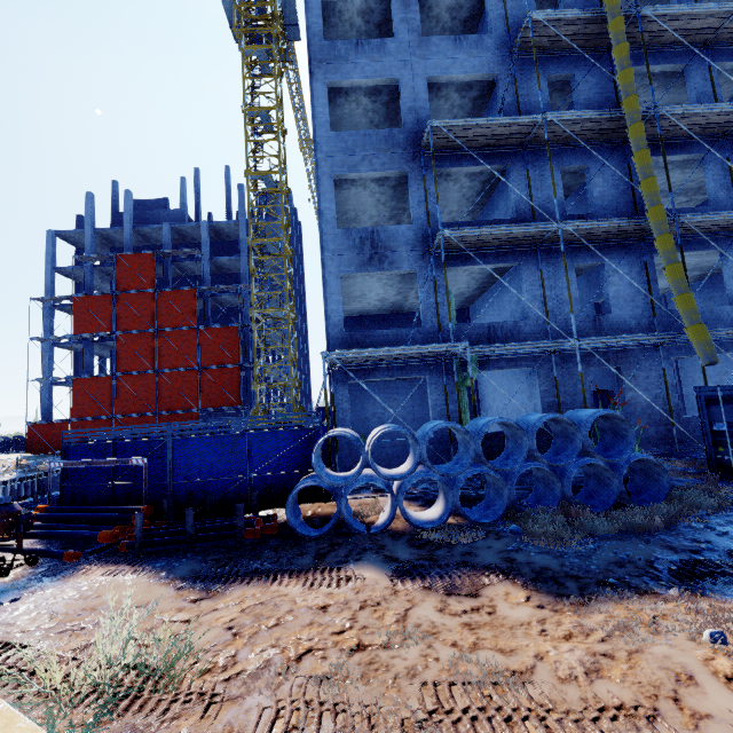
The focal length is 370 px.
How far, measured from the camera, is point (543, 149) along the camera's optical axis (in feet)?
47.4

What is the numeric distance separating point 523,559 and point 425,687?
3284mm

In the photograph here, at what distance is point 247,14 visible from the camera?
88.5 ft

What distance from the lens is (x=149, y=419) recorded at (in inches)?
1355

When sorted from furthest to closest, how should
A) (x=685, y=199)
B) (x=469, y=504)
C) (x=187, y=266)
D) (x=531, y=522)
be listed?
(x=187, y=266) > (x=685, y=199) > (x=469, y=504) > (x=531, y=522)

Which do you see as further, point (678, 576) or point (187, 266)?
point (187, 266)

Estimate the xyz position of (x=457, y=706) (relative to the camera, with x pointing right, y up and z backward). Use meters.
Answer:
(0.84, -3.12, -3.37)

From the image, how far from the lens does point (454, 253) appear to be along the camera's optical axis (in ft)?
44.7

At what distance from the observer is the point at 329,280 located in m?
13.6

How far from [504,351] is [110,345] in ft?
138

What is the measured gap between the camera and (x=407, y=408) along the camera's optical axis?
69.3 feet

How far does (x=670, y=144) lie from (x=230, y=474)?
66.2 ft

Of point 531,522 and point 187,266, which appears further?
point 187,266

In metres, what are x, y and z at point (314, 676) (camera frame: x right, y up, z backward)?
(-0.55, -3.24, -3.84)

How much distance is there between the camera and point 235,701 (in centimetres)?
366

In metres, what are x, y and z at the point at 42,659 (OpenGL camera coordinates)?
(-3.98, -3.60, -4.51)

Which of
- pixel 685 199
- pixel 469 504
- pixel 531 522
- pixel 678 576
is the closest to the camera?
pixel 678 576

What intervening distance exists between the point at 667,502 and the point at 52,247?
52.0m

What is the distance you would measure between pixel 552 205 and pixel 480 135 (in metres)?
3.83

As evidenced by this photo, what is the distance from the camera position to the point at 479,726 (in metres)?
3.17

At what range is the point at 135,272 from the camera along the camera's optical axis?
36.0m

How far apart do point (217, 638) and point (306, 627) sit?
1.14 m

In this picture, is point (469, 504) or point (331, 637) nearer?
point (331, 637)
